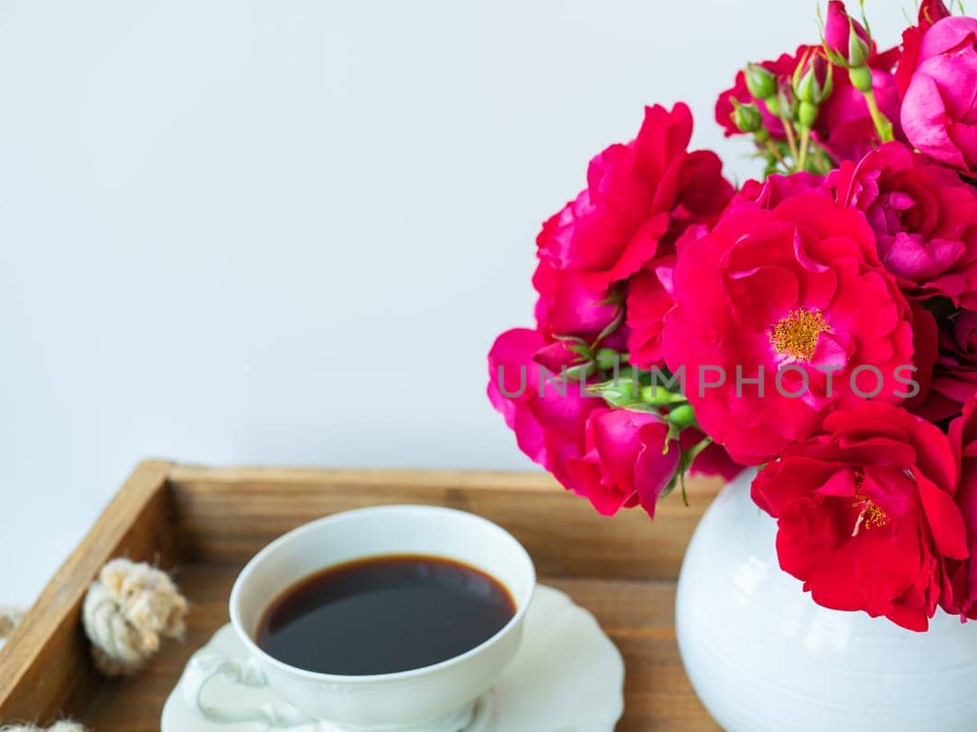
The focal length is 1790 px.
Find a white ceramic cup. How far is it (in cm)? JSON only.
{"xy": [369, 695], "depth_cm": 55.9}
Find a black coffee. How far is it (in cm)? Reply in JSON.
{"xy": [383, 616], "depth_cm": 60.4}
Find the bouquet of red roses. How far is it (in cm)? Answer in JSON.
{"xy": [910, 333], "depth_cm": 47.0}
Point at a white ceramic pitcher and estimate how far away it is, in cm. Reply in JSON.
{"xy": [868, 666], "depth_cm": 55.0}
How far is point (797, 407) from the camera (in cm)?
48.6
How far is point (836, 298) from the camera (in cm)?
47.9
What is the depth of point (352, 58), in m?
0.667
